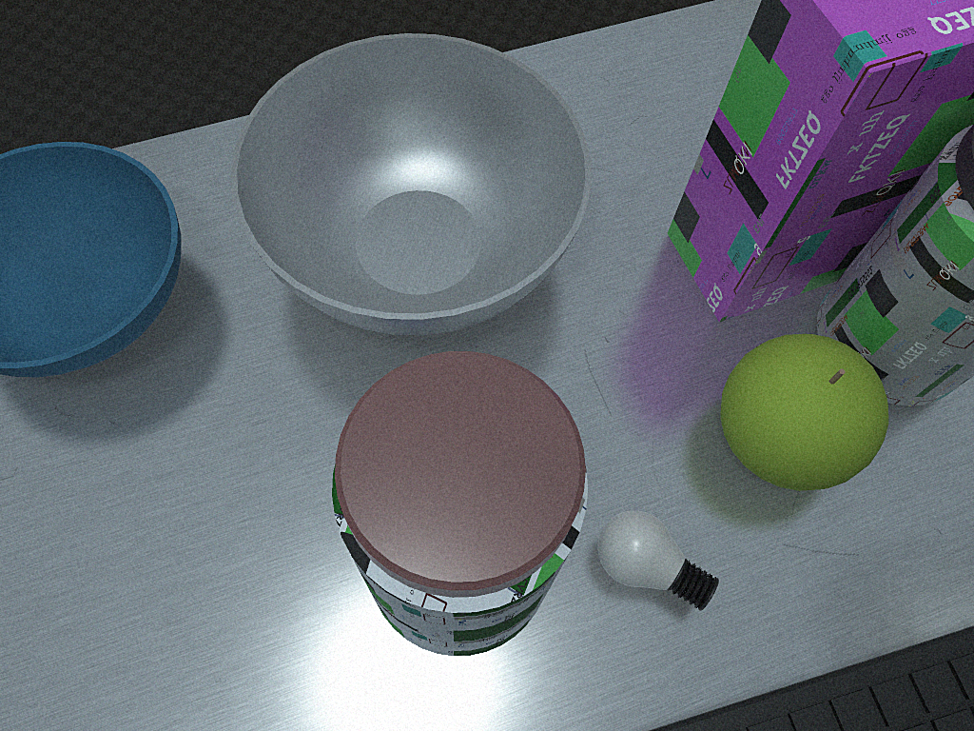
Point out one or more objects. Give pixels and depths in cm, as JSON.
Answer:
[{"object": "bulb", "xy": [652, 559], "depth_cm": 34.5}, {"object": "jar", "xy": [459, 497], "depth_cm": 23.7}]

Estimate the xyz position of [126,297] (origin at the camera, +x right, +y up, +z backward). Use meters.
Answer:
(-0.189, 0.036, -0.422)

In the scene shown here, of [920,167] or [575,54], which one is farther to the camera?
[575,54]

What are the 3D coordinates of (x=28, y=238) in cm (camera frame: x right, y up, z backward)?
(-24.4, 6.8, -42.8)

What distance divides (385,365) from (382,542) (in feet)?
0.630

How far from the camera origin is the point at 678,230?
442mm

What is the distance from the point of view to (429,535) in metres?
0.232

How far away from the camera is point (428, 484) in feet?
0.783

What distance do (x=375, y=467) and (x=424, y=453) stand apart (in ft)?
0.050

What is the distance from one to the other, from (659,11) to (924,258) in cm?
160.6

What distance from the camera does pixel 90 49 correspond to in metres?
1.648

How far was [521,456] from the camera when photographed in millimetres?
243

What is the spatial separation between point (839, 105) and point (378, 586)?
23.4cm

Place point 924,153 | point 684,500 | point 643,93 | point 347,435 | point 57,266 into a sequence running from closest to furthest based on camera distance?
point 347,435
point 924,153
point 684,500
point 57,266
point 643,93

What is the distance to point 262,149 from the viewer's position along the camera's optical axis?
406 millimetres

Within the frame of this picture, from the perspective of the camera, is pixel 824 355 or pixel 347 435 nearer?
pixel 347 435

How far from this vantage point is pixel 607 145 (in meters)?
0.484

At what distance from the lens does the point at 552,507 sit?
237 mm
